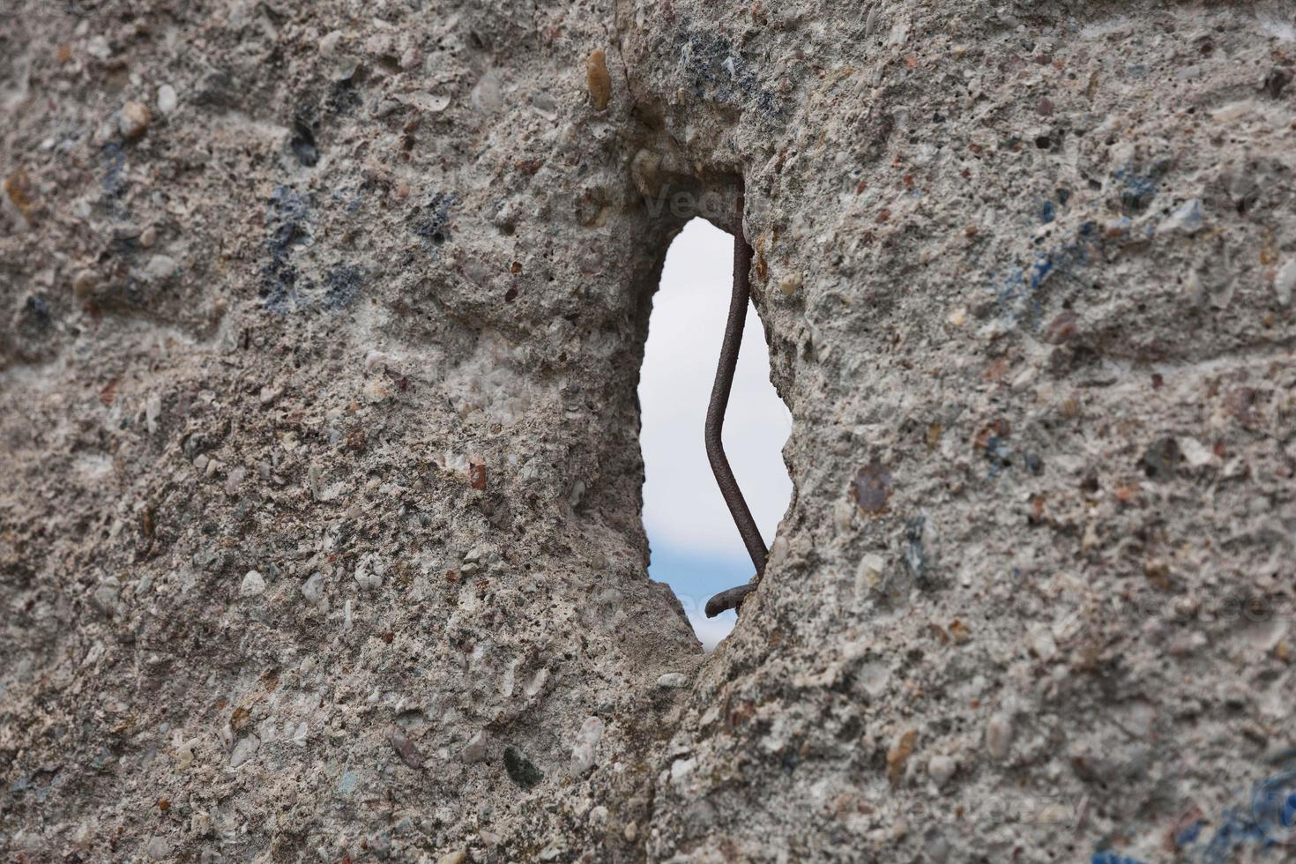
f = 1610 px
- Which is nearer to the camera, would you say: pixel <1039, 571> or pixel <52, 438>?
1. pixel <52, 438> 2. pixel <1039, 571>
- 2. pixel <1039, 571>
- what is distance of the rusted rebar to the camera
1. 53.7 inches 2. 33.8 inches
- 2. 33.8 inches
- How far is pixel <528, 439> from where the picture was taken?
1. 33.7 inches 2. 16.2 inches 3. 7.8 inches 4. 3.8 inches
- 1. 33.7 inches
